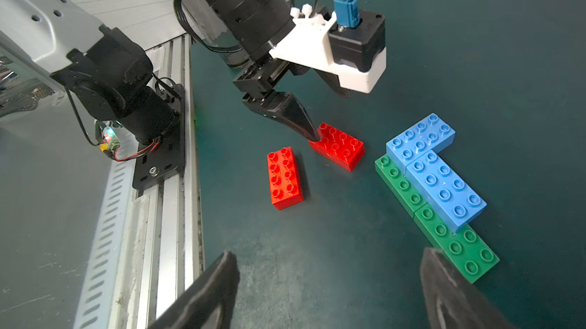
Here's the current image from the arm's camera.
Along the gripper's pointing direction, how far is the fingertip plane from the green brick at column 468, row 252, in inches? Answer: It's 3.2 inches.
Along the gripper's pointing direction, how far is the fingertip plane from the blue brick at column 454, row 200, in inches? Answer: It's 4.1 inches.
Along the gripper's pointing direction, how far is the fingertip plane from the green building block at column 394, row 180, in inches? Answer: It's 5.8 inches.
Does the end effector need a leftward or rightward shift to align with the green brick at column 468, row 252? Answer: Right, no doubt.
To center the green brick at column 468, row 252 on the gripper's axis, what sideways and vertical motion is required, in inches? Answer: The sideways and vertical offset from the gripper's axis to the green brick at column 468, row 252 is 5.1 inches to the right and 3.7 inches down.
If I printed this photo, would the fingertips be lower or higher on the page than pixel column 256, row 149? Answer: The fingertips are lower in the photo.
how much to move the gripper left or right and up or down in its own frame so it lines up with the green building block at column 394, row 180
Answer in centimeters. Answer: The gripper should go 7.9 centimeters to the right and 7.0 centimeters down.
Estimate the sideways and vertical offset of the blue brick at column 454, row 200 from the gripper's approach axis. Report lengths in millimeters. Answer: The alignment correction needed for the blue brick at column 454, row 200 in the gripper frame is 120 millimeters to the right and 60 millimeters down.
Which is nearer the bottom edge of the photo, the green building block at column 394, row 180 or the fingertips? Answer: The fingertips are nearer the bottom of the photo than the green building block at column 394, row 180.
